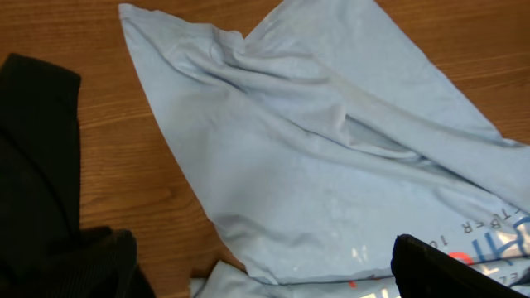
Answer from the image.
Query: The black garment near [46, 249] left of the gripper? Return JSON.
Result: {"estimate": true}
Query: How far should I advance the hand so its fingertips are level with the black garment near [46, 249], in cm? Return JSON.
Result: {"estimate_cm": 14.2}
